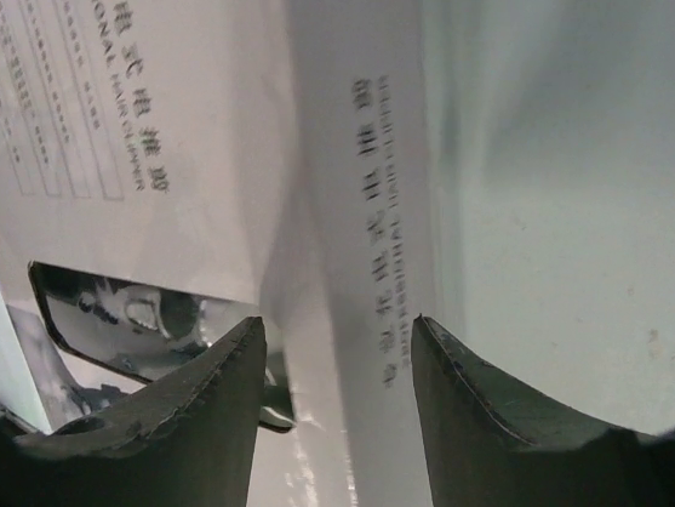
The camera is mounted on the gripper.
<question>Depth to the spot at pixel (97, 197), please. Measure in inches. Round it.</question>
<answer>approx. 7 in</answer>
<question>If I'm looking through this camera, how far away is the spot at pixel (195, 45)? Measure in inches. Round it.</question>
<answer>approx. 5 in</answer>
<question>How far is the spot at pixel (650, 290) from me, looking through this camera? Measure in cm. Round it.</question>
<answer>approx. 15 cm</answer>
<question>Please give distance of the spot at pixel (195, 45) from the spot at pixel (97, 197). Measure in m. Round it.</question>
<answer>approx. 0.07 m</answer>
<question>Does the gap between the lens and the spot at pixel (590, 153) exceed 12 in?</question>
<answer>no</answer>
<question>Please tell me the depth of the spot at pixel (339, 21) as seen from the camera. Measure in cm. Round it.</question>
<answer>approx. 12 cm</answer>
